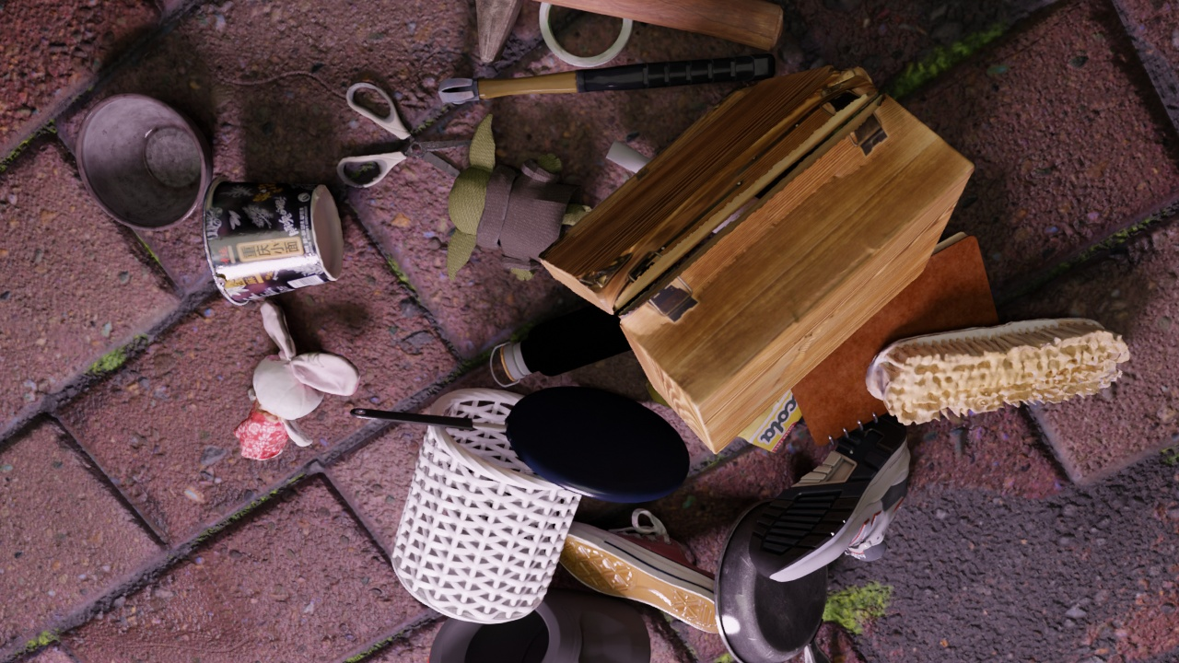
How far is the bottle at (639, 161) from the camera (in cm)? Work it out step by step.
Edge pixels: (606, 153), (732, 222)
Physical span across the view ≈ 15.0 cm
Span in the image = √((732 - 606)² + (222 - 153)²) = 144 px
Focal length ≈ 850 px
Depth = focal length × physical span / span in the image = 850 × 15.0 / 144 = 88.5 cm
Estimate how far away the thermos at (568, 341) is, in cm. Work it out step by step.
Edge pixels: (489, 367), (620, 324)
Physical span across the view ≈ 15.2 cm
Span in the image = √((620 - 489)² + (367 - 324)²) = 138 px
Depth = focal length × physical span / span in the image = 850 × 15.2 / 138 = 93.6 cm
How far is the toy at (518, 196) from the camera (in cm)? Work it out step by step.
Edge pixels: (490, 114), (527, 280)
Physical span across the view ≈ 18.0 cm
Span in the image = √((527 - 490)² + (280 - 114)²) = 170 px
Depth = focal length × physical span / span in the image = 850 × 18.0 / 170 = 90.0 cm
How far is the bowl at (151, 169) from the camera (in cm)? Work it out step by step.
Edge pixels: (76, 162), (210, 162)
Physical span across the view ≈ 14.8 cm
Span in the image = 210 - 76 = 134 px
Depth = focal length × physical span / span in the image = 850 × 14.8 / 134 = 93.9 cm
